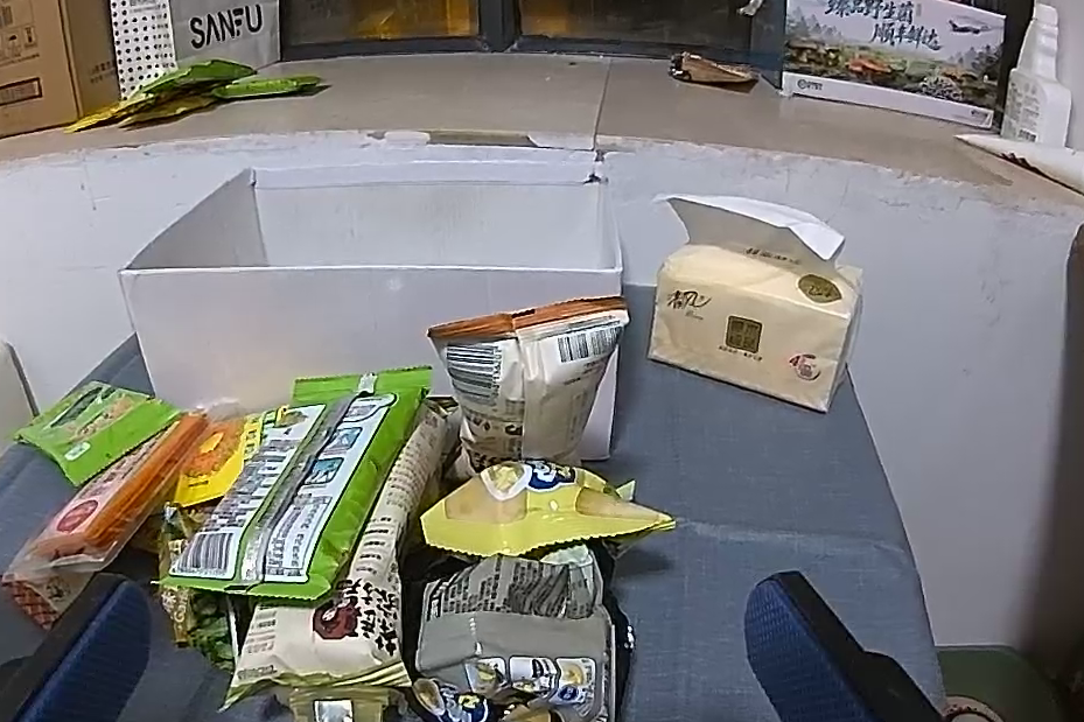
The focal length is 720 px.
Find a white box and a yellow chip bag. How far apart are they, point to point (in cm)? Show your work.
White box: at (288, 277), depth ≈ 37.1 cm
Yellow chip bag: at (515, 507), depth ≈ 28.4 cm
Offset across the image ≈ 15.2 cm
Depth offset = 37.1 - 28.4 = 8.7 cm
Total distance = √(offset across the image² + depth offset²) = √(15.2² + 8.7²) = 17.5 cm
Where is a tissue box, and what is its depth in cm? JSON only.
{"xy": [755, 308], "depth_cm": 41.9}
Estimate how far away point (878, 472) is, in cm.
37.3
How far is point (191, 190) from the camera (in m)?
0.66
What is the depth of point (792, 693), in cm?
8.8
